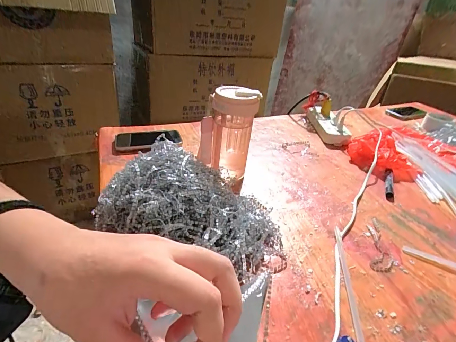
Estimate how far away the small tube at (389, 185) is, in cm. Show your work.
Opposite edges: (388, 172), (389, 198)
True span ≈ 5.4 cm
Span in the image = √((389 - 388)² + (198 - 172)²) = 26 px
Focal length ≈ 270 px
Distance = focal length × true span / span in the image = 270 × 5.4 / 26 = 56.1 cm
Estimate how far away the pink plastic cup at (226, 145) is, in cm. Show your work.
Opposite edges: (257, 90), (234, 191)
True span ≈ 19.6 cm
Span in the image = √((257 - 234)² + (191 - 90)²) = 104 px
Distance = focal length × true span / span in the image = 270 × 19.6 / 104 = 50.9 cm
